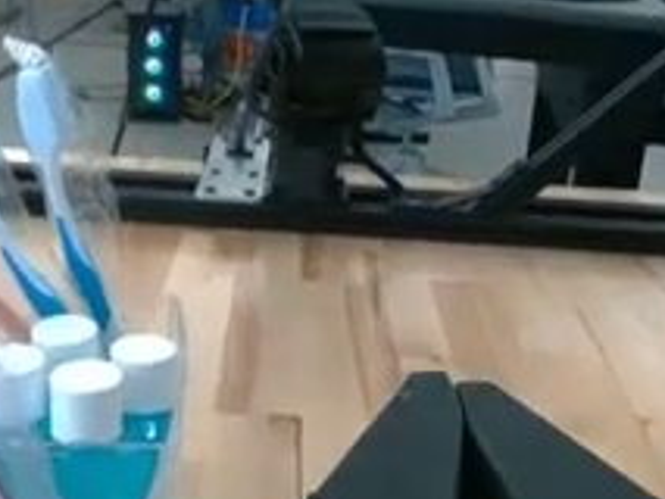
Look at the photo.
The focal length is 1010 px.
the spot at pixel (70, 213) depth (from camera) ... 33 cm
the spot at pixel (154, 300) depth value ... 53 cm
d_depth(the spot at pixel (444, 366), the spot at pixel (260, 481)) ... 10 cm
